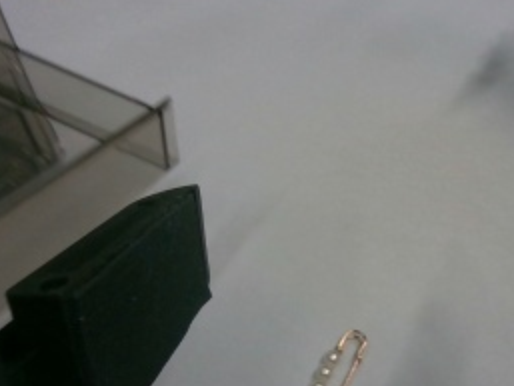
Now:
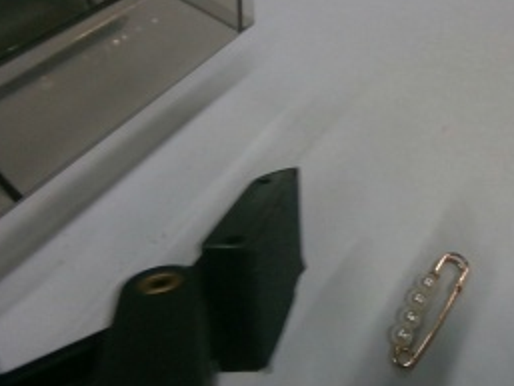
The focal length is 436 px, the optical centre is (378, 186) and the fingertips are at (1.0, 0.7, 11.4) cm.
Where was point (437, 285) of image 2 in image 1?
[340, 358]
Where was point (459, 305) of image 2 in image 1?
[361, 373]
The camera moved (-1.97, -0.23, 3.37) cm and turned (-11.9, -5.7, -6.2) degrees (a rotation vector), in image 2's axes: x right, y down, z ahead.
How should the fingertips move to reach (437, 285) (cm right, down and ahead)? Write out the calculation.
Match in image 1: (340, 358)
Lens distortion: small
Corrected for the turn = (340, 358) rotated by (11.9, 5.7, 6.2) degrees = (372, 257)
Shift in x = 372 - 437 = -65 px
Pixels from centre = 372 - 378 = -6 px
Depth = (focal length * move right - pixels from centre * move ahead) / shift = (436 * (-1.97) - (-6) * 3.37) / (-65) = (-858.92 - (-20.22)) / (-65) = -838.7 / (-65) = 12.9 cm
Right of the camera = (x - centre x) * depth / focal length = (437 - 378) * 12.9 / 436 = 1.7 cm
Down from the camera = (y - centre y) * depth / focal length = (285 - 186) * 12.9 / 436 = 2.9 cm
Offset = (right, down, depth) - fingertips = (1.7, 2.9, 12.9) - (1.0, 0.7, 11.4) = (0.7, 2.2, 1.5) cm
Between the fingers? no
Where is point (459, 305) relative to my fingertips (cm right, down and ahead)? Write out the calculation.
Match in image 1: (361, 373)
Lens distortion: small
Corrected for the turn = (361, 373) rotated by (11.9, 5.7, 6.2) degrees = (390, 273)
Shift in x = 390 - 459 = -69 px
Pixels from centre = 390 - 378 = 12 px
Depth = (focal length * move right - pixels from centre * move ahead) / shift = (436 * (-1.97) - 12 * 3.37) / (-69) = (-858.92 - 40.44) / (-69) = -899.36 / (-69) = 13.0 cm
Right of the camera = (x - centre x) * depth / focal length = (459 - 378) * 13.0 / 436 = 2.4 cm
Down from the camera = (y - centre y) * depth / focal length = (305 - 186) * 13.0 / 436 = 3.5 cm
Offset = (right, down, depth) - fingertips = (2.4, 3.5, 13.0) - (1.0, 0.7, 11.4) = (1.4, 2.8, 1.6) cm
Between the fingers? no
